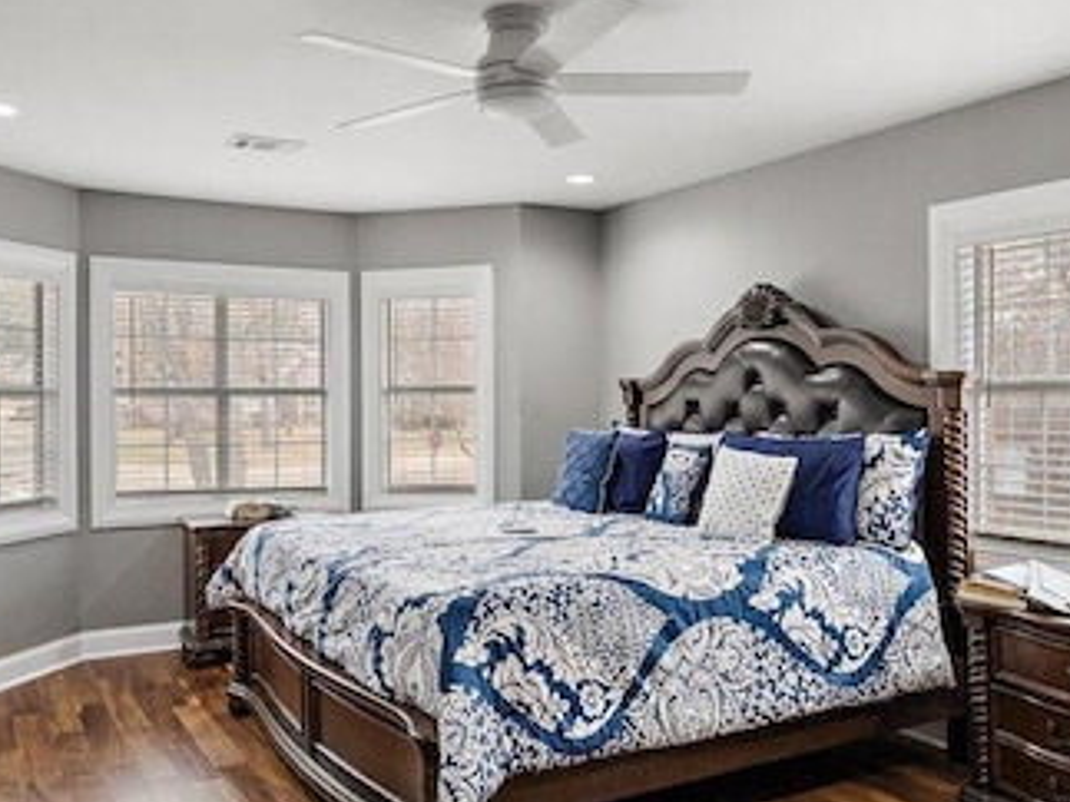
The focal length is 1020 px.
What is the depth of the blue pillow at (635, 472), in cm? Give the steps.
Edges: (641, 431), (628, 514)
Physical span ≈ 40.2 cm
Span in the image = √((641 - 628)² + (514 - 431)²) = 84 px
Depth = focal length · physical span / span in the image = 1020 · 40.2 / 84 = 488.1 cm
